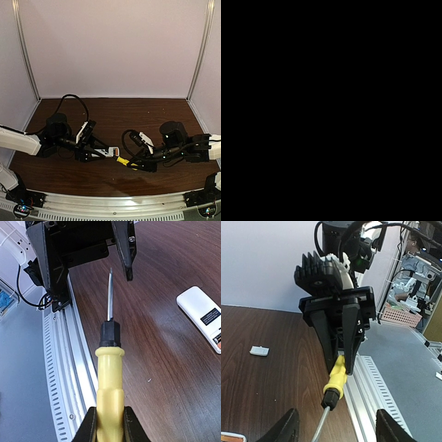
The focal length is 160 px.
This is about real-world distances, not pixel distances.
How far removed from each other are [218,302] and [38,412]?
44.4cm

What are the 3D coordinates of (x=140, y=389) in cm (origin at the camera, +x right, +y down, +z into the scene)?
(4.9, 9.5, 24.1)

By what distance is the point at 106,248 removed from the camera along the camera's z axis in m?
0.15

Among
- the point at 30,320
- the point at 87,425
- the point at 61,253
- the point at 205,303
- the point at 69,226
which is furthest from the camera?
the point at 30,320

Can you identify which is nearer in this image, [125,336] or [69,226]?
[69,226]

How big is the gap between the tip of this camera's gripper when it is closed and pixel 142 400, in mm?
157

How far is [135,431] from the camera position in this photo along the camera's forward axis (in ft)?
0.21

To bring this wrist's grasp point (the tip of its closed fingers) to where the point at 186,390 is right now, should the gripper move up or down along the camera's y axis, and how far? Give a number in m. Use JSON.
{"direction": "down", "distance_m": 0.036}

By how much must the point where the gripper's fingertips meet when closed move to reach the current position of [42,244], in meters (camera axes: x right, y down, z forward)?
(-0.055, -0.124, 0.013)

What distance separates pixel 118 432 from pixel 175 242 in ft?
1.52

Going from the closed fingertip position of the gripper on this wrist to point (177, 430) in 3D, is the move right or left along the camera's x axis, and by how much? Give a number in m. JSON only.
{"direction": "right", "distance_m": 0.099}

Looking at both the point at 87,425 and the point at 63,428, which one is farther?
the point at 63,428

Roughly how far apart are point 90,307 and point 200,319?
0.26 metres

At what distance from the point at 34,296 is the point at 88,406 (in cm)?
51.3

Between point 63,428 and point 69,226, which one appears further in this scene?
point 63,428

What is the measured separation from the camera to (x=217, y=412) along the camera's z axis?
0.551ft

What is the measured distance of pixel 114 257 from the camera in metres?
0.46

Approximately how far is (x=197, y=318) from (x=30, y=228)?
10.26 inches

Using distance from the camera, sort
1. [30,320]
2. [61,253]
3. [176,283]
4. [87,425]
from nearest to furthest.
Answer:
[87,425] → [61,253] → [176,283] → [30,320]

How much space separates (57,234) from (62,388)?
0.939ft

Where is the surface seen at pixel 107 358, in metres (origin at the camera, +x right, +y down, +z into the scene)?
(-0.002, 0.016, 0.092)

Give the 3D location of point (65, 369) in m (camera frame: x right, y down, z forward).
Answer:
(-0.098, 0.083, 0.325)

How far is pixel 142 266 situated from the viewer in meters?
0.38

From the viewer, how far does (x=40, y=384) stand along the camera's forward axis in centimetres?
34.1

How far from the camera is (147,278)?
0.35 metres

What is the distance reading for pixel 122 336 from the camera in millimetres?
306

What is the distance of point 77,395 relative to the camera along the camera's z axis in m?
0.28
